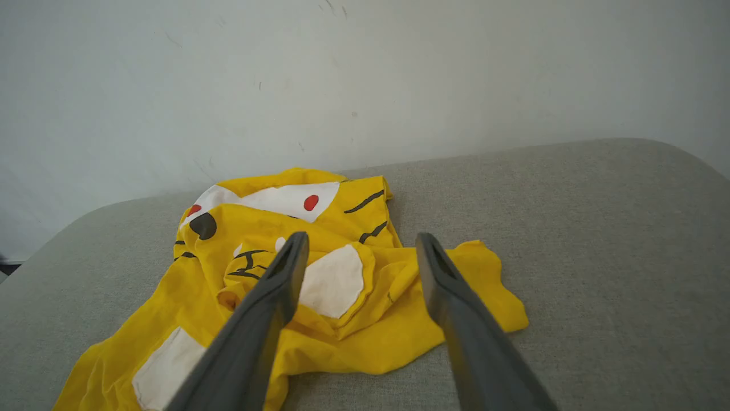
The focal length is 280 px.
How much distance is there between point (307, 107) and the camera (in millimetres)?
508

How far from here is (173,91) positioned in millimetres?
528

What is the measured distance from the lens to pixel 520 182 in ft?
1.054

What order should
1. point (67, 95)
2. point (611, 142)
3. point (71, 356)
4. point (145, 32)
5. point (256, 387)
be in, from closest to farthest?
point (256, 387) < point (71, 356) < point (611, 142) < point (145, 32) < point (67, 95)

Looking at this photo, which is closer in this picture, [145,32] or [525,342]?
[525,342]

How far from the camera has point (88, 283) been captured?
34.9cm

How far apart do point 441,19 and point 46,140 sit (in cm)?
94.8

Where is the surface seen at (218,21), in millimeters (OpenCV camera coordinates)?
(-224, -284, 434)

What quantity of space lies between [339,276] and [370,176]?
208 mm

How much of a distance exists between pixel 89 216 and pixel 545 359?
2.601 feet

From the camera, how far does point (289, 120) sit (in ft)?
1.746

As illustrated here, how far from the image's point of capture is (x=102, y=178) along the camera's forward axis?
0.731 metres

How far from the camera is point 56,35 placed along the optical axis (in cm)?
48.6

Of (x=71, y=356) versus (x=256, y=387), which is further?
(x=71, y=356)

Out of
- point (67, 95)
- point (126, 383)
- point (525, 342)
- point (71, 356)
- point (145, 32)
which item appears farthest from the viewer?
point (67, 95)

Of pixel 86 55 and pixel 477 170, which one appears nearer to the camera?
pixel 477 170

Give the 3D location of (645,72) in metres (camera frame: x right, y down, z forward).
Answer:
(0.408, -0.187, 0.383)

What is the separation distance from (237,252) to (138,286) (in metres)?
0.128

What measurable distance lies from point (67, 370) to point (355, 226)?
308 millimetres

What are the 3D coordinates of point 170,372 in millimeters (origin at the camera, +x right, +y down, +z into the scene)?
(-154, 137, 223)

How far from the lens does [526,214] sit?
0.914 feet

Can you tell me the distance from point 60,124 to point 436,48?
845 mm

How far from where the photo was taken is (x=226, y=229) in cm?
32.3
